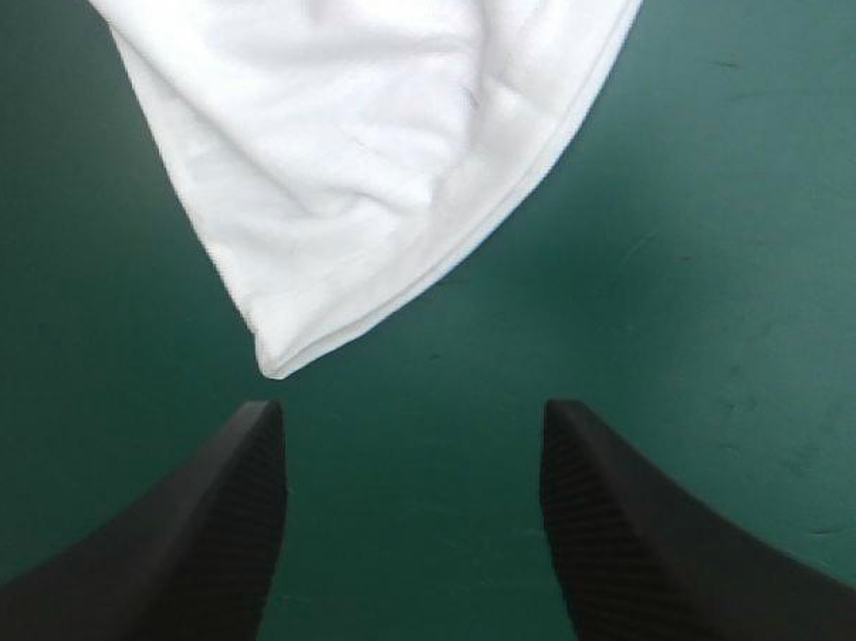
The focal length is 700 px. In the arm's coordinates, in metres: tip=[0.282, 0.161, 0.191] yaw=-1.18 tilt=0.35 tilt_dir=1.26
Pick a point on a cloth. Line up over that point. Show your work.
Cloth: pixel (352, 115)
Where the gripper would land: (497, 321)
Offset right in the image ≈ -0.050 m
Offset up in the image ≈ 0.066 m
Image right, in the arm's axes = (cos(yaw), sin(yaw)) = (cos(-1.18), sin(-1.18)) = (0.381, -0.925)
Image up, in the arm's axes = (-sin(yaw), cos(yaw)) = (0.925, 0.381)
Move = offset right × image right + offset up × image up = -0.050 × (0.381, -0.925) + 0.066 × (0.925, 0.381) = (0.042, 0.071) m
Goal = tip + move = (0.282, 0.161) + (0.042, 0.071) = (0.324, 0.232) m
Length of the move = √(0.042² + 0.071²) = 0.082 m
Lined up to begin with (within 0.02 m)? 0.082 ≥ 0.02, so no
